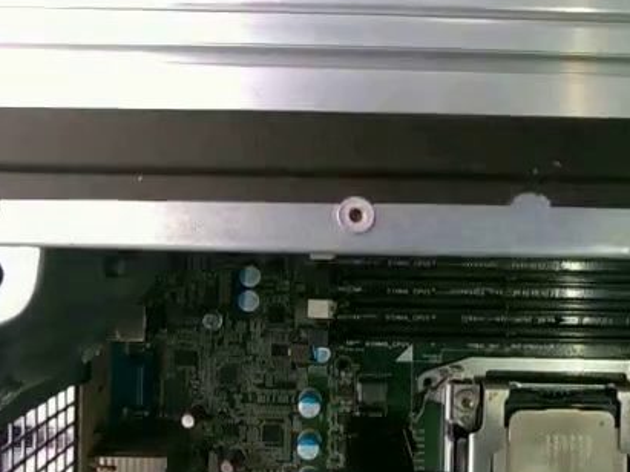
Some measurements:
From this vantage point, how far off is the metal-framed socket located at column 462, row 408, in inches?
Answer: 9 inches
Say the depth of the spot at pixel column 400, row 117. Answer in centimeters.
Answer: 8 centimeters
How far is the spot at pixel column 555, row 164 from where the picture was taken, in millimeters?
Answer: 77 millimeters
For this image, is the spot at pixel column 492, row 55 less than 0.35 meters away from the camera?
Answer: yes
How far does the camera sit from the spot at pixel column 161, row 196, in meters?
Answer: 0.08 meters
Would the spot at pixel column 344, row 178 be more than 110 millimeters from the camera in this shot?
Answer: no
